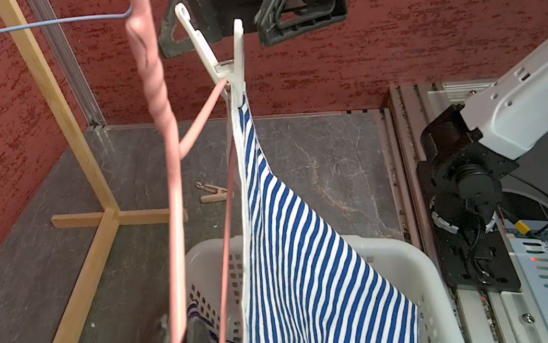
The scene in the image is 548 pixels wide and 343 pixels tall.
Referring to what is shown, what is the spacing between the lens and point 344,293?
0.280 m

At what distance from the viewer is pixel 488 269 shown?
511mm

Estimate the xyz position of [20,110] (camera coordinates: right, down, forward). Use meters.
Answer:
(-0.543, -0.121, 0.641)

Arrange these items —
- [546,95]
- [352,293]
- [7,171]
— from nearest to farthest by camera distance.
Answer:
[352,293] → [546,95] → [7,171]

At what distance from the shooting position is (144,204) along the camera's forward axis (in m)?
0.638

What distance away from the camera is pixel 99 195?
0.554 meters

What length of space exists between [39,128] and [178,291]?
80.4 centimetres

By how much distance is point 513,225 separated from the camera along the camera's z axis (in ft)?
1.860

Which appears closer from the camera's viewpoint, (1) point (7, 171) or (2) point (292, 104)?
(1) point (7, 171)

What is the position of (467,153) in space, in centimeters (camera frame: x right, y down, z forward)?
(20.2, -2.2, 45.9)

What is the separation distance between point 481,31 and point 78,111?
880 mm

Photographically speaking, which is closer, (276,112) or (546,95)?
(546,95)

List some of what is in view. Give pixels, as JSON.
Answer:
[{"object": "pink hanger", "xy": [174, 177]}]

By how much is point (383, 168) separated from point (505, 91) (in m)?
0.239

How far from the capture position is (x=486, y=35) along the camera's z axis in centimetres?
72.3

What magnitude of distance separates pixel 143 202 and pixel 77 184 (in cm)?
18.4

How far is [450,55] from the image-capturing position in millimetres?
749

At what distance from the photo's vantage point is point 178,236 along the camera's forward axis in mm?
91
